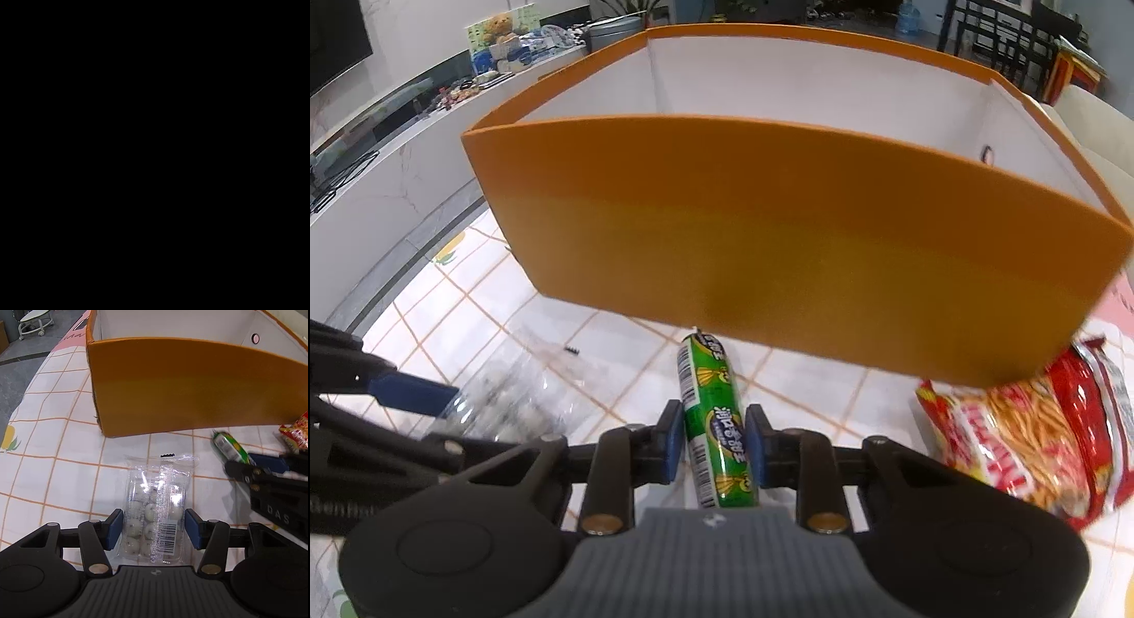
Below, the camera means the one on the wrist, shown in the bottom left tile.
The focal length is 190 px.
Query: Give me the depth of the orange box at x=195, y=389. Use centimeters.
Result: 15.6
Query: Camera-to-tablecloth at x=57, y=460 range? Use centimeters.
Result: 18.6
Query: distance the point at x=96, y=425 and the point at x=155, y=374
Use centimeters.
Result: 10.1
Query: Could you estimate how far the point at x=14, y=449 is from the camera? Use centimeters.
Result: 18.7
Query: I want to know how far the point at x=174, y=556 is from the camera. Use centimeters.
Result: 13.3
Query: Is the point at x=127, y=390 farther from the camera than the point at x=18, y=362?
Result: no
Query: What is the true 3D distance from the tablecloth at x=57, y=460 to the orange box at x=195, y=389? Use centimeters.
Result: 15.5
